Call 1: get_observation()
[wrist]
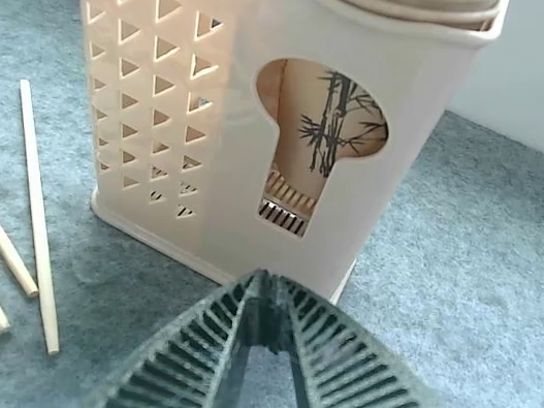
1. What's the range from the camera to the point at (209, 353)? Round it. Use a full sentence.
The picture puts the point at (209, 353) at a depth of 10 cm.
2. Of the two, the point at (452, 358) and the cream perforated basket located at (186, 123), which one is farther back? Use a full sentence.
Of the point at (452, 358) and the cream perforated basket located at (186, 123), the one farther from the camera is the point at (452, 358).
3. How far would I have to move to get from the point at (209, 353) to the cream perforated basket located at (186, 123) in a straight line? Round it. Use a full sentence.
As the crow flies, the point at (209, 353) to the cream perforated basket located at (186, 123) is 11 cm.
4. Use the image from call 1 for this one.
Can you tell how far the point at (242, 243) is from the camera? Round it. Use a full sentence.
The point at (242, 243) sits 22 cm from the camera.
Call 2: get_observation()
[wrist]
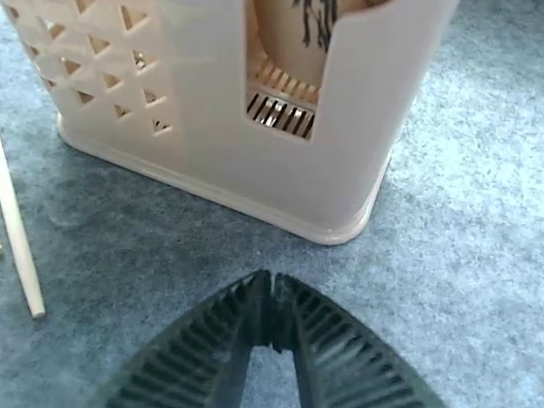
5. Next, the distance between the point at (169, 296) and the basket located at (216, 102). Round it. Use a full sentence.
The distance from the point at (169, 296) to the basket located at (216, 102) is 7 cm.
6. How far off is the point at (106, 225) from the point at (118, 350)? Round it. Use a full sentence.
The direct distance between the point at (118, 350) and the point at (106, 225) works out to 5 cm.
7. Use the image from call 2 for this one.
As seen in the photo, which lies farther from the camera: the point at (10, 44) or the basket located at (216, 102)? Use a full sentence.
Comparing the point at (10, 44) with the basket located at (216, 102), the object at greater depth is the point at (10, 44).
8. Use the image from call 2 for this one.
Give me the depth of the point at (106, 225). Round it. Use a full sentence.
The depth at the point at (106, 225) is 19 cm.
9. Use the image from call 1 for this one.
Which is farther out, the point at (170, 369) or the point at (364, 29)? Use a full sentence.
Of the two, the point at (170, 369) and the point at (364, 29), the farther is the point at (364, 29).
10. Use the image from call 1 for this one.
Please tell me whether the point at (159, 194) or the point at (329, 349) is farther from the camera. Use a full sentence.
Of the point at (159, 194) and the point at (329, 349), the one farther from the camera is the point at (159, 194).
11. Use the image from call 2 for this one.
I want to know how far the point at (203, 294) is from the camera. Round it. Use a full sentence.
The depth at the point at (203, 294) is 17 cm.
